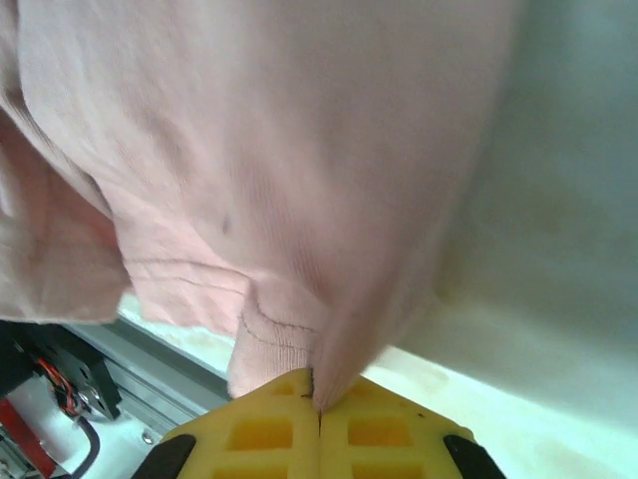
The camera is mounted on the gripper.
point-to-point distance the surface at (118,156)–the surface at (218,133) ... 2.9 cm
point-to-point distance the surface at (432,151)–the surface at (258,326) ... 5.9 cm
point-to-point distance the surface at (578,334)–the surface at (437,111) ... 5.0 cm
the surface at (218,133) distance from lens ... 8.3 cm
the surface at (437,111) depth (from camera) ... 6.4 cm
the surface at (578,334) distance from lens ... 7.4 cm
